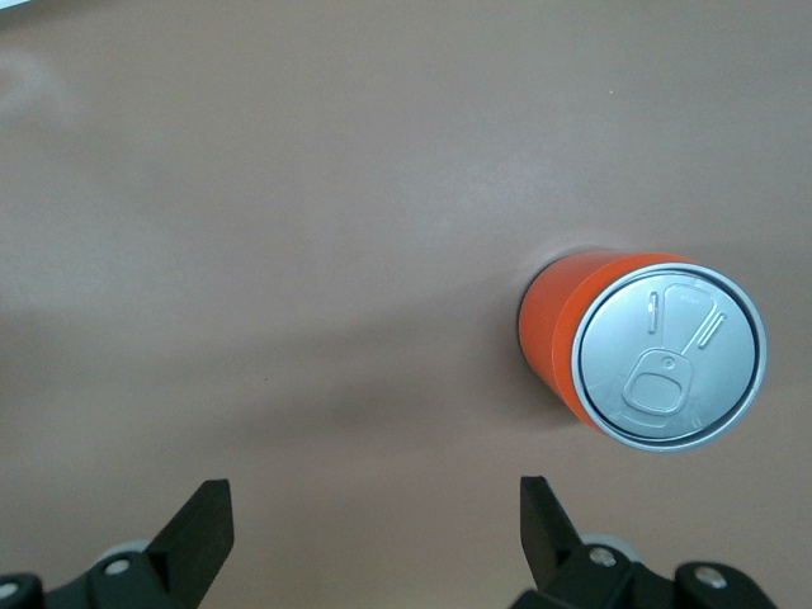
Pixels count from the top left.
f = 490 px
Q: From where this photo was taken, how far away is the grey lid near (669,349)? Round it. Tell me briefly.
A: Looks like 42 cm.
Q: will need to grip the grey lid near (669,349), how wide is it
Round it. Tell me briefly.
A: I'd say 17 cm.
